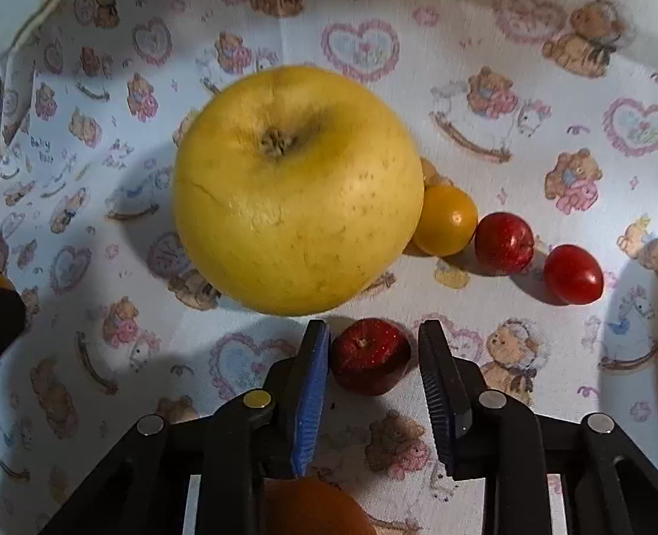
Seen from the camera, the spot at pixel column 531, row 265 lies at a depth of 14 centimeters.
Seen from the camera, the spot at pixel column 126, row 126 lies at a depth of 22 centimeters.
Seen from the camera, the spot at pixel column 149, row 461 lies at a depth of 6 centimeters.
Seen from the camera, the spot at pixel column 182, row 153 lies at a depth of 10 centimeters.
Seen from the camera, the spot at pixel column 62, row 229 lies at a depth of 19 centimeters.
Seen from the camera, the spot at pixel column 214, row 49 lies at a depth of 16 centimeters.
